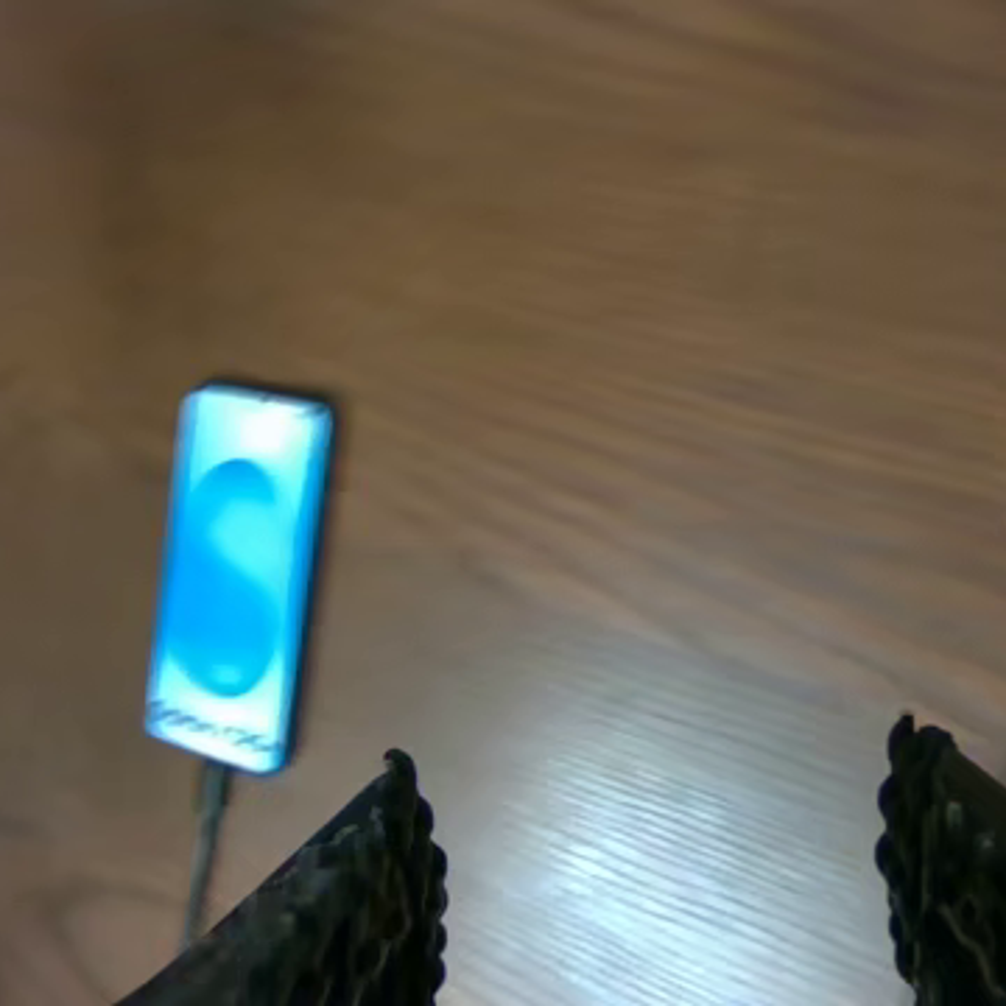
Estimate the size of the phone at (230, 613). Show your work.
Real span ≈ 15.9 cm
Endpoints: (209, 757), (263, 389)
Span in the image = √((263 - 209)² + (757 - 389)²) = 372 px
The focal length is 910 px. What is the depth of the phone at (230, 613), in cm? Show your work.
Distance from the camera = focal length · real span / span in the image = 910 · 15.9 / 372 = 38.9 cm
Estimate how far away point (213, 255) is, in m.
0.393
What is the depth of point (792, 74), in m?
0.313
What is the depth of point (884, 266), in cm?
30.4
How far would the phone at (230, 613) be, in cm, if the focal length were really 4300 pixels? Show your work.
Distance from the camera = focal length · real span / span in the image = 4300 · 15.9 / 372 = 183.8 cm
